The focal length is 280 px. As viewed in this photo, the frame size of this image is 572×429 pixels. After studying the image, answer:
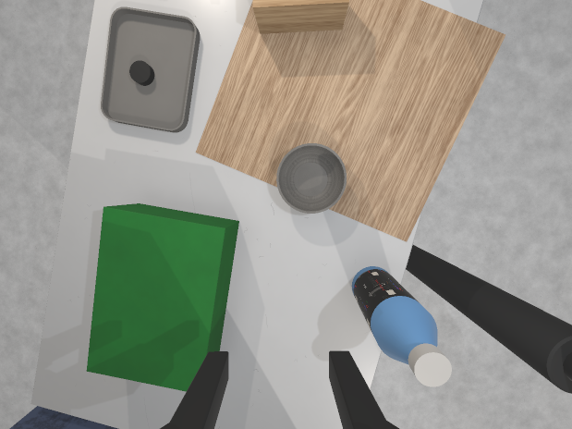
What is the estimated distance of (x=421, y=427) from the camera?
1.220 meters

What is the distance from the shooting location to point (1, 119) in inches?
47.11

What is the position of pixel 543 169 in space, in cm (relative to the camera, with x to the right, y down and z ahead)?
(101.8, -17.8, 109.0)

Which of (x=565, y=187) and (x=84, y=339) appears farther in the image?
(x=565, y=187)

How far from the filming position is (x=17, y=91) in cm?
118.1

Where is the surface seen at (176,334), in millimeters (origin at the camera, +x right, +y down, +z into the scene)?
(-142, 156, 360)

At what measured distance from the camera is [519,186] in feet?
3.614

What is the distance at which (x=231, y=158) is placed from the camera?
0.412 meters

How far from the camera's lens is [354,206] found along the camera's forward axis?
40.9 cm

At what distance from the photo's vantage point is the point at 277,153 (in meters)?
0.408

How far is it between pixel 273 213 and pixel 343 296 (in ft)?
0.544

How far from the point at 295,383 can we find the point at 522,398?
134.3 cm

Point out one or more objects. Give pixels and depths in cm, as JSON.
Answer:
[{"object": "box", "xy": [159, 293], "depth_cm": 35.6}, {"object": "cap", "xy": [141, 73], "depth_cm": 39.4}, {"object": "bottle", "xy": [401, 324], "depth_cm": 26.5}, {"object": "block", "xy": [299, 10], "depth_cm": 34.3}, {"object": "tray", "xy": [167, 61], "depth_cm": 40.2}, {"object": "bowl", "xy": [311, 177], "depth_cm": 40.4}]

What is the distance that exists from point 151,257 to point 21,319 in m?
1.472

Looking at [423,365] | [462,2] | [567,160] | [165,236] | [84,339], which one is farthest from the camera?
[567,160]

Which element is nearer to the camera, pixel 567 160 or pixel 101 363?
pixel 101 363

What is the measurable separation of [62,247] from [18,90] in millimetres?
1234

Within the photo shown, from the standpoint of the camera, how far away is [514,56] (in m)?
1.058
